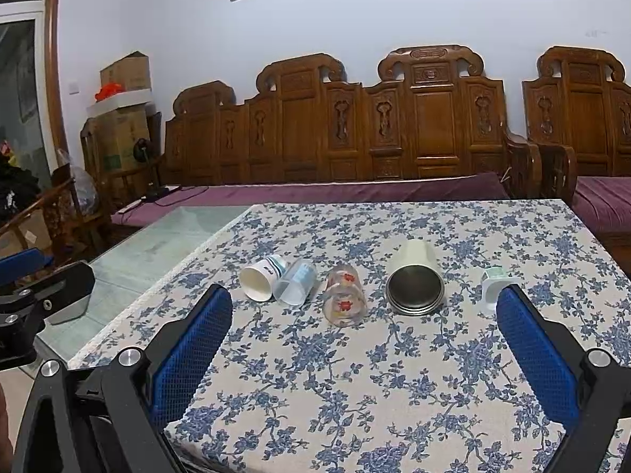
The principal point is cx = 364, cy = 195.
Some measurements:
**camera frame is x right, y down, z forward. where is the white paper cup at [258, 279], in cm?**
[-18.9, 14.6, 55.3]

